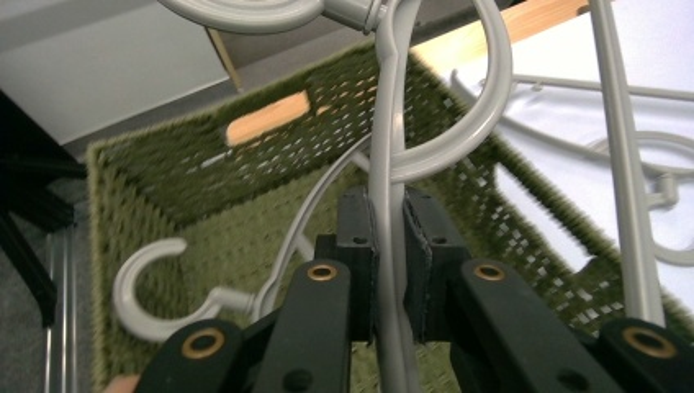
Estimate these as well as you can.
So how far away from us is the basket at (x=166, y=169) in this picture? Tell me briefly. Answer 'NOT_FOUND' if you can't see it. From where the picture was taken, the basket at (x=166, y=169) is about 29.9 cm away.
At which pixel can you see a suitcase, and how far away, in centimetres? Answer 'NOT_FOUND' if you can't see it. NOT_FOUND
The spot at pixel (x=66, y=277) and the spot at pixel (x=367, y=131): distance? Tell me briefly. The distance from the spot at pixel (x=66, y=277) to the spot at pixel (x=367, y=131) is 113.7 cm.
